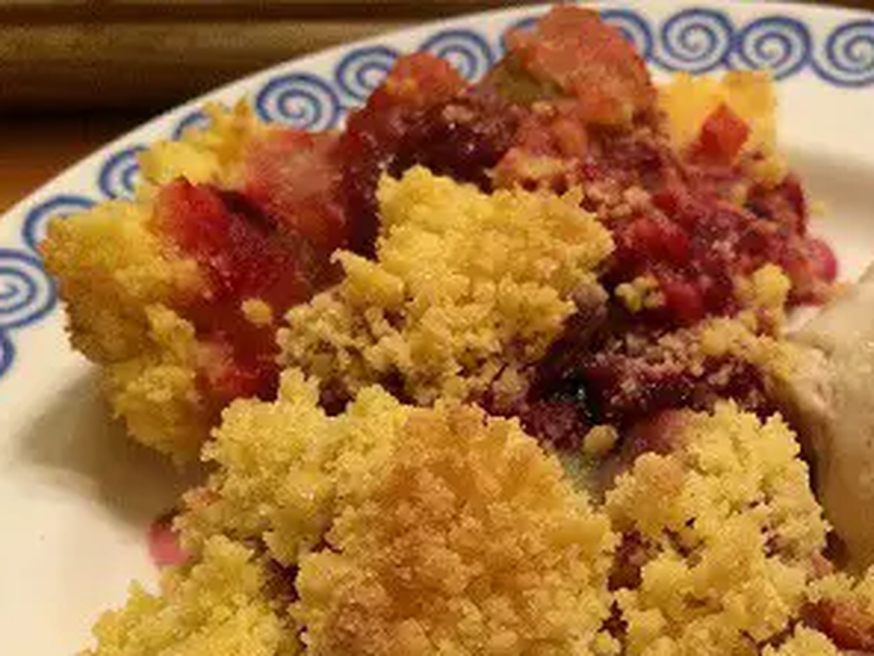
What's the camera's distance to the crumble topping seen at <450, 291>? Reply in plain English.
The picture puts the crumble topping seen at <450, 291> at a depth of 30.8 cm.
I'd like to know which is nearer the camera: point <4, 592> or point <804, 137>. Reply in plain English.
In this photo, of point <4, 592> and point <804, 137>, the one closer to the camera is point <4, 592>.
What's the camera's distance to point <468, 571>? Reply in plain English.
In this image, the depth of point <468, 571> is roughly 27.3 cm.
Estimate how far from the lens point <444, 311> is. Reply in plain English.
Point <444, 311> lies at roughly 30.6 cm from the camera.
